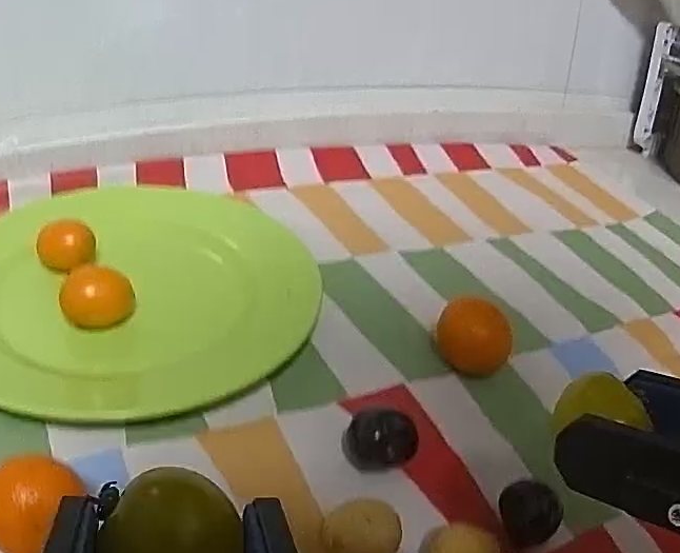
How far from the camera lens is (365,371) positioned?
0.319 metres

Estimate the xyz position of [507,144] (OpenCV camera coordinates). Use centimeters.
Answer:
(17.5, -13.4, 63.6)

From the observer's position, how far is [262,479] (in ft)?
0.823

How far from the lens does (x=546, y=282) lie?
16.71 inches

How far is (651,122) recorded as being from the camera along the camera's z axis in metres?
0.713

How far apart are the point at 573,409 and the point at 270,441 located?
0.151 metres

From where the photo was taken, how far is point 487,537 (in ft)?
0.717

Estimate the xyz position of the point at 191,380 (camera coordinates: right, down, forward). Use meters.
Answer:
(-0.065, 0.046, 0.276)

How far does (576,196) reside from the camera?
56.8cm

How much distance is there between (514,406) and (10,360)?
0.812ft

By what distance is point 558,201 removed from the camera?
55.2 centimetres

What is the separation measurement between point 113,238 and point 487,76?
0.408m

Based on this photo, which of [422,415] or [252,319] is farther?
[252,319]

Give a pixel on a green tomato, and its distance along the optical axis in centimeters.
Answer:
[168,538], 10.1 centimeters

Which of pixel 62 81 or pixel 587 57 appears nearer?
pixel 62 81

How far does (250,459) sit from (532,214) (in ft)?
1.145

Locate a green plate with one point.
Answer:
(219, 322)

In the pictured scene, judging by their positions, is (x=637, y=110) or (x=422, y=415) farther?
(x=637, y=110)

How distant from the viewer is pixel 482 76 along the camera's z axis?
1.984 ft
